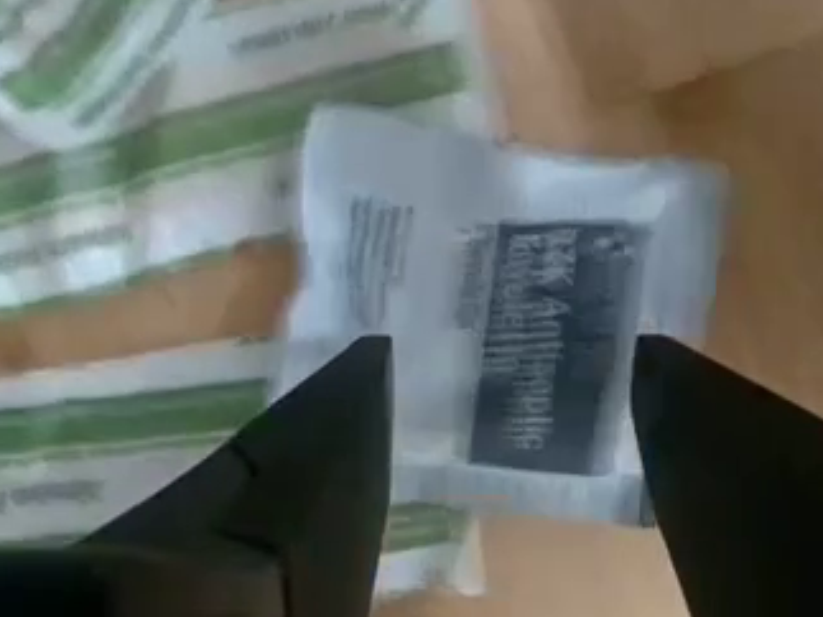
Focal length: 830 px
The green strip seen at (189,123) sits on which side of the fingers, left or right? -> left
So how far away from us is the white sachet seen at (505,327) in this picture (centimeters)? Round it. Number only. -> 11
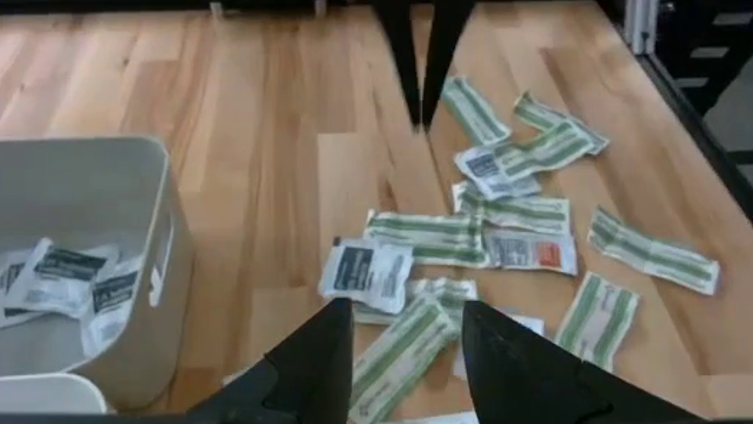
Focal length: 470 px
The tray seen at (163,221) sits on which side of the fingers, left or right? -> left
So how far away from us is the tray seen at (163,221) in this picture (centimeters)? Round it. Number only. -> 24
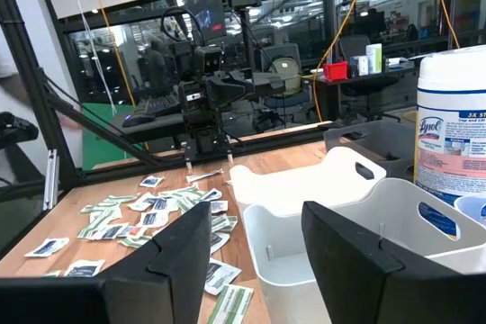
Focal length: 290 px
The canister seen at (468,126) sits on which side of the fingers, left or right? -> right
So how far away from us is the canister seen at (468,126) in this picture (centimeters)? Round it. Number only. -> 28
